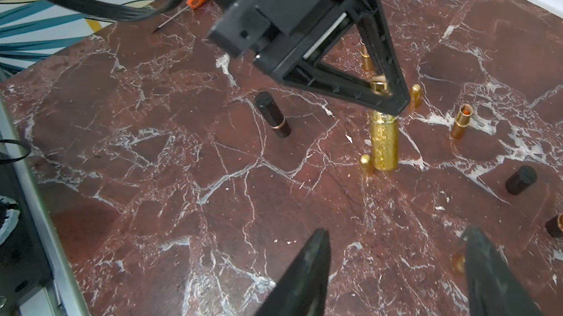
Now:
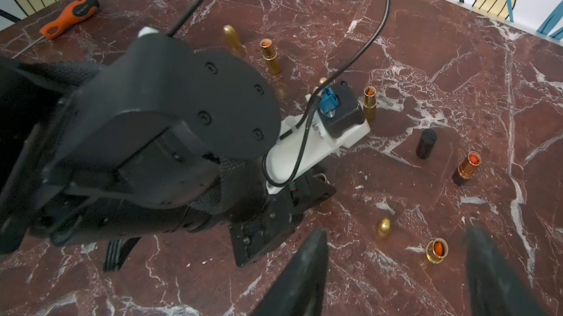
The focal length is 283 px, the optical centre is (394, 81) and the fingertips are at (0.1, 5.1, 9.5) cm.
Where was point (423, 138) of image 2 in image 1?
[519, 173]
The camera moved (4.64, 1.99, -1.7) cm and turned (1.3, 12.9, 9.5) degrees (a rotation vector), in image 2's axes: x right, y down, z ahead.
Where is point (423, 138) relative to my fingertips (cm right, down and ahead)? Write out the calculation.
In image 1: (519, 173)
Lens distortion: small
Without the rotation = (519, 173) rotated by (-1.3, -12.9, -9.5) degrees = (462, 158)
Disparity in x = 462 - 423 = 39 px
Pixels from centre = 462 - 394 = 68 px
Depth = (focal length * move right - pixels from centre * move ahead) / disparity = (283 * 4.64 - 68 * (-1.7)) / 39 = (1313.12 - (-115.6)) / 39 = 1428.72 / 39 = 36.6 cm
Right of the camera ≈ 3.7 cm
Down from the camera ≈ 6.9 cm
Offset = (right, down, depth) - fingertips = (3.7, 6.9, 36.6) - (0.1, 5.1, 9.5) = (3.6, 1.8, 27.1) cm
Would closing now pinch that exact spot? no
